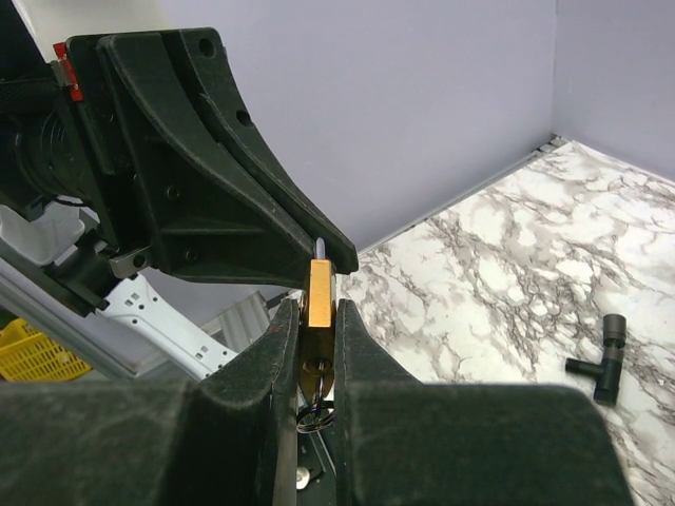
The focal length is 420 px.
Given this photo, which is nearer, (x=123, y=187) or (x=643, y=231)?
(x=123, y=187)

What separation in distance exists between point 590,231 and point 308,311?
733 mm

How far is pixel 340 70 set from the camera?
2.153 feet

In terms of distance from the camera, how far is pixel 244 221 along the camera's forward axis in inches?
6.62

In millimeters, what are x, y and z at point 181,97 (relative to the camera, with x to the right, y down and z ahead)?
(-62, -61, 160)

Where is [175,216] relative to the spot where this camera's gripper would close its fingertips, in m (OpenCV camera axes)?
(-0.065, -0.036, 0.029)

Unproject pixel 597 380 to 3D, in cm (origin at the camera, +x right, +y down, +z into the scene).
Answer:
(33.2, 16.1, 53.0)

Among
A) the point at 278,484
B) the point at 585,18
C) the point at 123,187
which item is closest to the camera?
the point at 278,484

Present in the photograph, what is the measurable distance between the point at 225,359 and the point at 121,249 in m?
0.38

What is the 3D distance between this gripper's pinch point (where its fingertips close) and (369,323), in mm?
580

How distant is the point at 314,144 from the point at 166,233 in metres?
0.57

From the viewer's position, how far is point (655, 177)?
74.6 centimetres

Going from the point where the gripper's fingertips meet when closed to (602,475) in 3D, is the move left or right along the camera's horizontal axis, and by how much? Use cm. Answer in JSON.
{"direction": "right", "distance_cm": 2.5}

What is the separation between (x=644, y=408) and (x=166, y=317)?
0.60 metres

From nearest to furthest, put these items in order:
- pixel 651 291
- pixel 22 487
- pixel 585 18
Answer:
1. pixel 22 487
2. pixel 651 291
3. pixel 585 18

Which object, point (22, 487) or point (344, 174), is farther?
point (344, 174)

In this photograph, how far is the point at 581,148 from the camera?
2.810 ft

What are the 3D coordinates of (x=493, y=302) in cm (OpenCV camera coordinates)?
(24.8, 7.6, 67.1)

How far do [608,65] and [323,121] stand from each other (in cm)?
52.3

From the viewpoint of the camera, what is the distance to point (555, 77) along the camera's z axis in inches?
33.36

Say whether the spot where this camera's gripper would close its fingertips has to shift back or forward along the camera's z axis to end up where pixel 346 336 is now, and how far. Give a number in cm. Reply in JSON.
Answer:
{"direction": "back", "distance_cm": 4.4}

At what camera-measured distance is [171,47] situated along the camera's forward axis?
165 millimetres

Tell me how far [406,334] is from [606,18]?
2.072 ft

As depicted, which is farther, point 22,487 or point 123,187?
point 123,187

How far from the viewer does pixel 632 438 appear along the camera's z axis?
486 mm

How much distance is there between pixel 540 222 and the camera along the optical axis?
0.75 meters

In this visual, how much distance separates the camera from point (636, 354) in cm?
55.0
